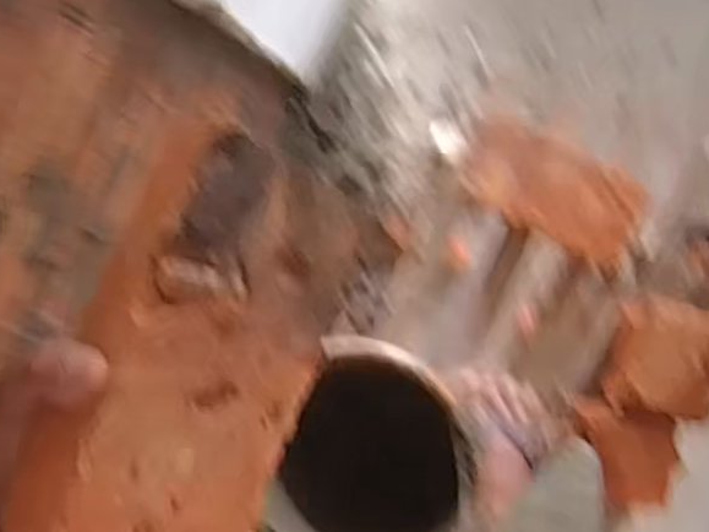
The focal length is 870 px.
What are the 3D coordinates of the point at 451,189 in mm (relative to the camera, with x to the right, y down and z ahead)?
(114, -91, 1026)

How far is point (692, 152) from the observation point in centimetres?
167.3

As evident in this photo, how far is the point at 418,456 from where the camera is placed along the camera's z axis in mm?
1037

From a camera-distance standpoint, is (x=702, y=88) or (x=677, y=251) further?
(x=702, y=88)

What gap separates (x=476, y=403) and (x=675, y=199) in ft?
2.772

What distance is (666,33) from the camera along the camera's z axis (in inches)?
67.93

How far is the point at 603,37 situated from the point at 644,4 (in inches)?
4.01

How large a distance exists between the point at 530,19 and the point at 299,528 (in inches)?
48.72

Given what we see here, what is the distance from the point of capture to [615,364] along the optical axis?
92.6 centimetres

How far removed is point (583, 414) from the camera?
936mm

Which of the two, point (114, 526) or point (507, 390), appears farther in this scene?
point (507, 390)

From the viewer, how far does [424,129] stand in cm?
179.5

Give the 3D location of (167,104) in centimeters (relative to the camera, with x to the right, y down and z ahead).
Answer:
(-24.4, -21.0, 114.0)

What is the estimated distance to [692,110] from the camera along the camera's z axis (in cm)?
168.9

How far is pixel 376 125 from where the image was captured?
1.831 metres

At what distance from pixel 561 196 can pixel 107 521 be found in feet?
2.386

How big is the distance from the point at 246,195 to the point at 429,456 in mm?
739

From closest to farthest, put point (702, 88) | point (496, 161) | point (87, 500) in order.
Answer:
point (87, 500), point (496, 161), point (702, 88)

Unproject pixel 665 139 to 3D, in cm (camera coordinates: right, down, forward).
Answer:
(61.3, -25.0, 169.7)

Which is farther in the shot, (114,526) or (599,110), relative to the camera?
(599,110)

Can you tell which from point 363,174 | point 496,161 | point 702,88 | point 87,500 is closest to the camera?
point 87,500

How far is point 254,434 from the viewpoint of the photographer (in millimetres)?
394

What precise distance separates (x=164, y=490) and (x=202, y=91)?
0.949 metres
